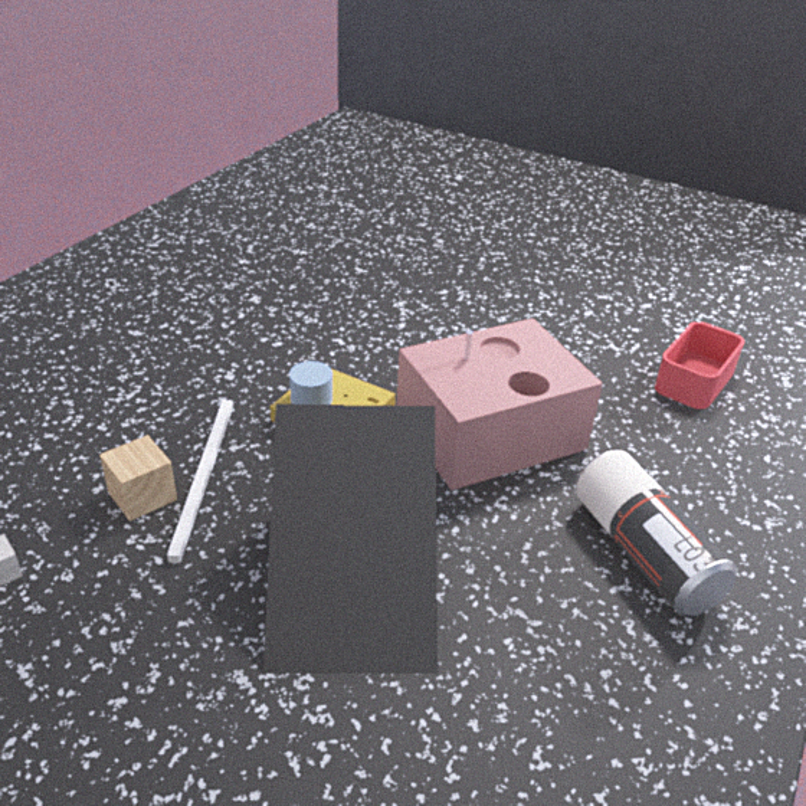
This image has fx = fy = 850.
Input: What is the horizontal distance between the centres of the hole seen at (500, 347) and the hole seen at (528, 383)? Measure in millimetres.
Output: about 56 millimetres
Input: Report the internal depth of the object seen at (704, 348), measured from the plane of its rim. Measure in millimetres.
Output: about 35 millimetres
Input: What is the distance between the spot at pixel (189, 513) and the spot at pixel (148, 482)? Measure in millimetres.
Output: about 39 millimetres
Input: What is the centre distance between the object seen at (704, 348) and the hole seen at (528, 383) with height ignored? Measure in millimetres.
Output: about 223 millimetres
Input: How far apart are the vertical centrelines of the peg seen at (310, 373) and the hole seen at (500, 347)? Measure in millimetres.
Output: about 167 millimetres
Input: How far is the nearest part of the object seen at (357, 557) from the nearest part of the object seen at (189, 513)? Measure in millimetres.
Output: about 67 millimetres
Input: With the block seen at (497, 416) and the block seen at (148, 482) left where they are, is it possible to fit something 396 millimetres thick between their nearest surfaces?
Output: no
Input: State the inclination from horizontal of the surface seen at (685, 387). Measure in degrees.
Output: about 90 deg
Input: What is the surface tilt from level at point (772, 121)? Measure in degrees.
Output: about 90 deg
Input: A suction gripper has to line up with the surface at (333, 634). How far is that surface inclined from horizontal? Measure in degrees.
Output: about 35 deg
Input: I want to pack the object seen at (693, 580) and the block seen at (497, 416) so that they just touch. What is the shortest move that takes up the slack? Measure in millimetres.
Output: about 53 millimetres
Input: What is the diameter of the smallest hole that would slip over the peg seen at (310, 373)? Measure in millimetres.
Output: about 38 millimetres
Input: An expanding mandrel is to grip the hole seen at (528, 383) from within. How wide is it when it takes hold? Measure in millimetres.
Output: about 35 millimetres
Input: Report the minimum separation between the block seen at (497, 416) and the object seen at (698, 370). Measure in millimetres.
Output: about 114 millimetres
